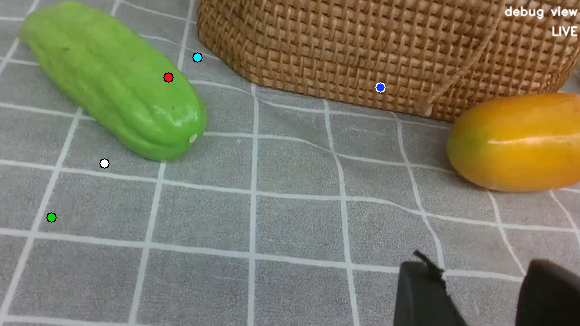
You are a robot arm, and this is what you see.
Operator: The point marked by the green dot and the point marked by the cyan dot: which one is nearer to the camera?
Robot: The point marked by the green dot
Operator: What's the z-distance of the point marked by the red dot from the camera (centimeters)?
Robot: ~25.6 centimeters
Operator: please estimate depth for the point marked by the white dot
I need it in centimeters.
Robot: ~25.7 centimeters
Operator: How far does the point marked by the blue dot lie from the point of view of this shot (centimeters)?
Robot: ~32.0 centimeters
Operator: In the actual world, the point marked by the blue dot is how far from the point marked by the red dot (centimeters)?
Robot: ~13.4 centimeters
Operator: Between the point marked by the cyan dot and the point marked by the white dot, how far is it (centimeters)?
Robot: ~11.8 centimeters
